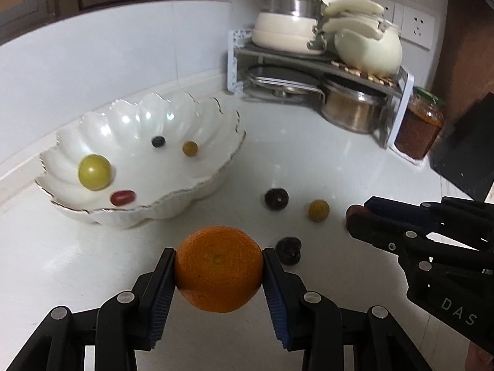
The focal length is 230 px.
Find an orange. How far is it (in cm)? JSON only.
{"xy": [217, 262], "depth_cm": 9.9}
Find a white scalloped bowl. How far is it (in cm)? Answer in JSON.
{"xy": [167, 180], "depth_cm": 31.1}
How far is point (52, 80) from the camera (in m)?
0.283
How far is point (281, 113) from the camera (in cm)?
48.5
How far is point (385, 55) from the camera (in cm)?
30.6
